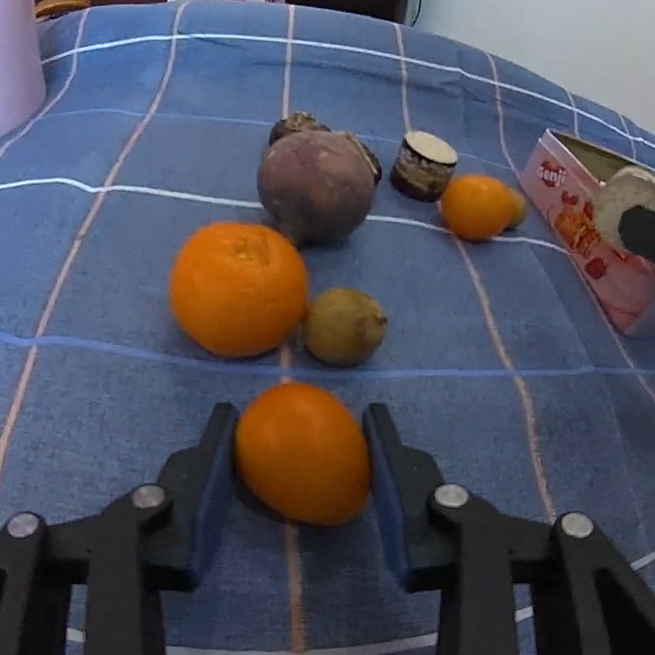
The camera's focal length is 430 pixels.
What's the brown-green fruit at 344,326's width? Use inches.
1.0 inches
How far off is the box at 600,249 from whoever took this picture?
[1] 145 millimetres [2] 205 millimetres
[2] 205 millimetres
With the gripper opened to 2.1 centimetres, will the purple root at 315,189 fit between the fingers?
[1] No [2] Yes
[1] No
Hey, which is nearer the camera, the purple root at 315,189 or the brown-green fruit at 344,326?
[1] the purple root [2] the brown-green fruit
[2] the brown-green fruit
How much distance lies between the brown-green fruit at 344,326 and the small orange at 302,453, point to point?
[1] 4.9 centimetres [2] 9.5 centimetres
[1] 4.9 centimetres
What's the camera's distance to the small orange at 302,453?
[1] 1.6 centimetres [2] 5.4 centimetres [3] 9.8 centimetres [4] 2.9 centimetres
[3] 9.8 centimetres
